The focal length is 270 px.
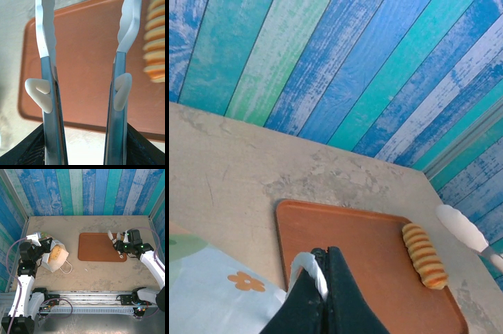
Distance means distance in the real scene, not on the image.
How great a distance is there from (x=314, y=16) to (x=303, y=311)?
0.550 metres

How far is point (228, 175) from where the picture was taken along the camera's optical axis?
0.463m

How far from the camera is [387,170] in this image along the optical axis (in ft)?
2.734

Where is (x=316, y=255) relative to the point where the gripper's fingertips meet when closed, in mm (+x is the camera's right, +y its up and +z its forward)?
(-2, 6, -10)

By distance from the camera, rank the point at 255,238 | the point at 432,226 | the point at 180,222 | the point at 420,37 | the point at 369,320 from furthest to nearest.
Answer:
1. the point at 432,226
2. the point at 420,37
3. the point at 255,238
4. the point at 180,222
5. the point at 369,320

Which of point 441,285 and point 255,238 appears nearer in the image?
point 255,238

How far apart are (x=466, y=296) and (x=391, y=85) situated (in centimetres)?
52.6

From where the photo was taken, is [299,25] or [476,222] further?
[476,222]

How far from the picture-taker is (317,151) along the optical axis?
2.228ft

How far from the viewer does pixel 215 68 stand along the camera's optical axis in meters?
0.512

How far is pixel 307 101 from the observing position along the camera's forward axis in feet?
2.093

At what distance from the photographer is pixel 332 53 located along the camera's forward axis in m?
0.575

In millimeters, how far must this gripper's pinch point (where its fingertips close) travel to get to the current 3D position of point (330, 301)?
34

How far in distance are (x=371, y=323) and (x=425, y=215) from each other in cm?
76.8

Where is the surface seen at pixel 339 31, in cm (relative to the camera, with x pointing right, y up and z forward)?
(0.7, 27.2, 54.6)

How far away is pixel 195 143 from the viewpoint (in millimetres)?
469

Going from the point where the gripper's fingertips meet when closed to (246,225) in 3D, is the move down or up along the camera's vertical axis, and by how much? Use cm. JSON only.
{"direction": "down", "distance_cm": 5.8}

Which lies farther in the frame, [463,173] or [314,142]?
[463,173]

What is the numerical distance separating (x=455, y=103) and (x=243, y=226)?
27.35 inches

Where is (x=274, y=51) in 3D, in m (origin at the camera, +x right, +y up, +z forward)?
(-0.120, 0.228, 0.528)

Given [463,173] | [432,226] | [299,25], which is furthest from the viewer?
[463,173]

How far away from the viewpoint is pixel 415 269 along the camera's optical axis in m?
0.570

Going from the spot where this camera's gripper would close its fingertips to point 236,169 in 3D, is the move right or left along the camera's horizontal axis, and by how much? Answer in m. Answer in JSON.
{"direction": "left", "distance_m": 0.177}

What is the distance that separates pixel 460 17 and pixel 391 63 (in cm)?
17.5

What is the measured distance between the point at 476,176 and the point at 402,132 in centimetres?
29.4

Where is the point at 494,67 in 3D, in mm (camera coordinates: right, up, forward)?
(430, 271, 752)

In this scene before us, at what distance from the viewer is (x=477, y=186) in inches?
34.89
